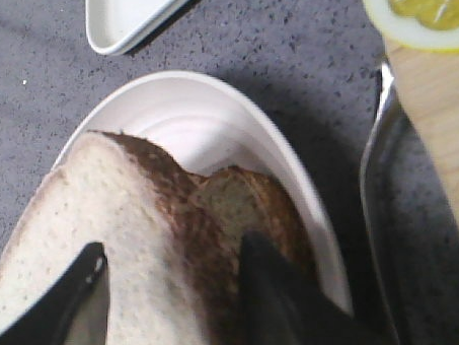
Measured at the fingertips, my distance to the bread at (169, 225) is 0.013 meters.
